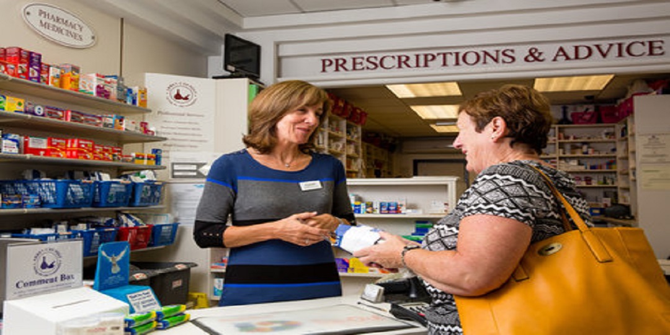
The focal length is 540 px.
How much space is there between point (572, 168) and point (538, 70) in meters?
4.91

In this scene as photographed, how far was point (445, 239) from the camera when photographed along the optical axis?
1399 mm

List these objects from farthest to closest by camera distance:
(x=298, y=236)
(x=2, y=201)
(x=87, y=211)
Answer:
1. (x=87, y=211)
2. (x=2, y=201)
3. (x=298, y=236)

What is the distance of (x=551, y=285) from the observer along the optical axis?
1.19 meters

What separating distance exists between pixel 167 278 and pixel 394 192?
2.17 meters

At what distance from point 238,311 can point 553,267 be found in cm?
107

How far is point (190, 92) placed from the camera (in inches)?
207

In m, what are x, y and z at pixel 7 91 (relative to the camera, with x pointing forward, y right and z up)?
(3.78, -2.30, 0.53)

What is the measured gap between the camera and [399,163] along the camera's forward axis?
640 inches

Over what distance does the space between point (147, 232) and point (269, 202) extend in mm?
2665

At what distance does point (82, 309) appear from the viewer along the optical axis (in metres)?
1.45

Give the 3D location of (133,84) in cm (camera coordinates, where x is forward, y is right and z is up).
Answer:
(511, -192, 79)

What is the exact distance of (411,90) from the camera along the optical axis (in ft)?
28.5

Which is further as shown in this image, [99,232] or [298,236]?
[99,232]

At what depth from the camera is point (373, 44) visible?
575 cm

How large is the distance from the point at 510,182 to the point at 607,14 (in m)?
4.69

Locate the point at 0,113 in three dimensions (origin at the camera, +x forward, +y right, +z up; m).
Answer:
(3.28, -2.05, 0.33)

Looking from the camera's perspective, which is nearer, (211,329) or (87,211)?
(211,329)

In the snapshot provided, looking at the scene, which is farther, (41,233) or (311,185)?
(41,233)

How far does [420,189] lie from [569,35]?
2124 mm

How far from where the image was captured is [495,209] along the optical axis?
1224 millimetres

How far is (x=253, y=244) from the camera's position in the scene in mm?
2117

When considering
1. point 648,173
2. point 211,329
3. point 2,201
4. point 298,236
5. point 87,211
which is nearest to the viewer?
point 211,329
